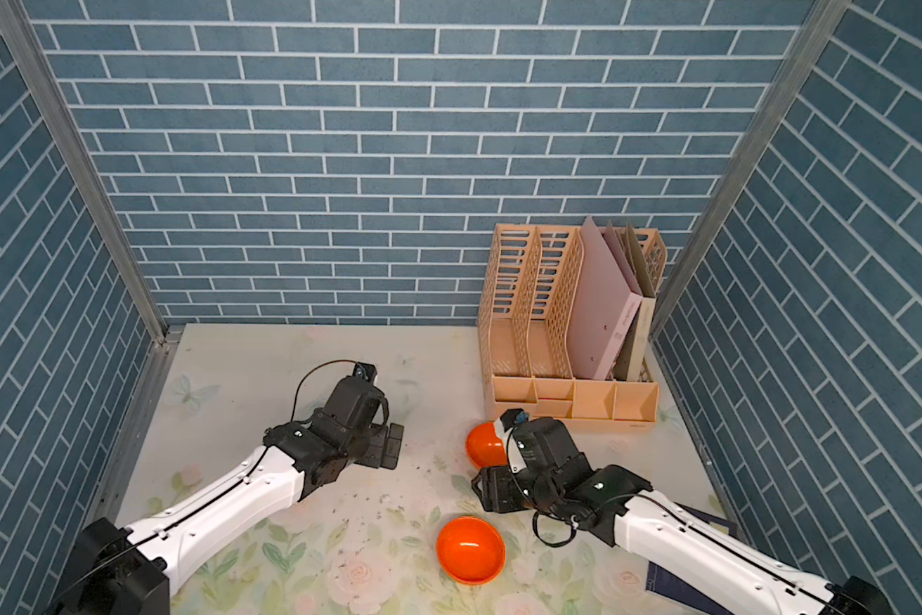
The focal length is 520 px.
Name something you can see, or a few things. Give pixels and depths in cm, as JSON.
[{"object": "pink folder", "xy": [609, 303], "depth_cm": 89.5}, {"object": "peach desk file organizer", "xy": [655, 249], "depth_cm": 104.5}, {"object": "brown folder", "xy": [631, 365], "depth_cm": 98.8}]
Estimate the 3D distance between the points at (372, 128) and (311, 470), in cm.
63.1
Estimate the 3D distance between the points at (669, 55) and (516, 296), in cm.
50.9
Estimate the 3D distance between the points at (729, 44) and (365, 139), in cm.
59.5
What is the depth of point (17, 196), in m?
0.793
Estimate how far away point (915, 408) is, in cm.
64.8
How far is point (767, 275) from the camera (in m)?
0.908
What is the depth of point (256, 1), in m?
0.758
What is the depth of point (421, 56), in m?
0.814
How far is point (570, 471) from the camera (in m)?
0.637
